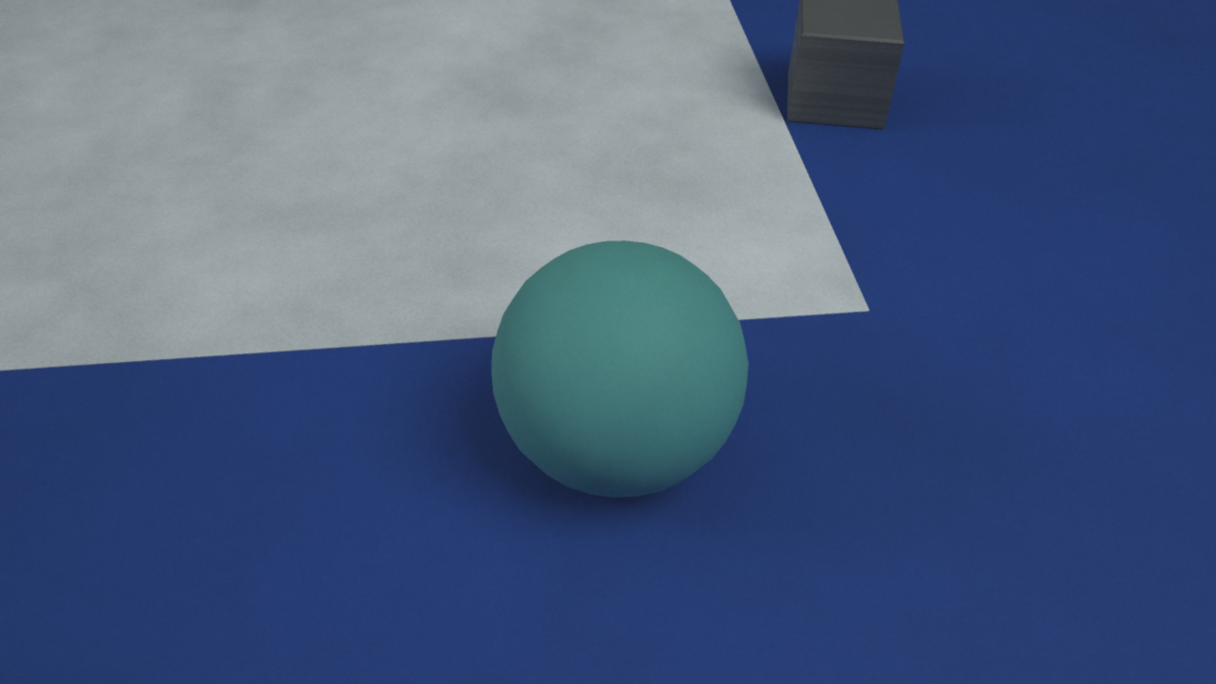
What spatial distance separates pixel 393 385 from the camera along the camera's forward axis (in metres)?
0.26

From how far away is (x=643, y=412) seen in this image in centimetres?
19.7

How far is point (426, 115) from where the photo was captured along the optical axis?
0.35m

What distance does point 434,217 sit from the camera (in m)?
0.31

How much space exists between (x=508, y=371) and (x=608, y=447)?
0.03 metres

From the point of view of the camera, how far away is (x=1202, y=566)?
0.22m

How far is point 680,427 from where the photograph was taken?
0.20 meters

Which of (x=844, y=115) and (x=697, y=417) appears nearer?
(x=697, y=417)

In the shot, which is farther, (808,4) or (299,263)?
(808,4)

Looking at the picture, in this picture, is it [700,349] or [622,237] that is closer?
[700,349]

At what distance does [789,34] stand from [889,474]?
22.3 centimetres

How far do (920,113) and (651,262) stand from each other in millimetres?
194

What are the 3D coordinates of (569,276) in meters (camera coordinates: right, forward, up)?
(-0.008, 0.206, 0.013)

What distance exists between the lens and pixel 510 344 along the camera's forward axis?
208 mm

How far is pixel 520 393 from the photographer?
204mm

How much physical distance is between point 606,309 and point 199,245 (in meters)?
0.16

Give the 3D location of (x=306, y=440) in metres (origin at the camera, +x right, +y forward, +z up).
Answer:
(-0.074, 0.244, -0.024)
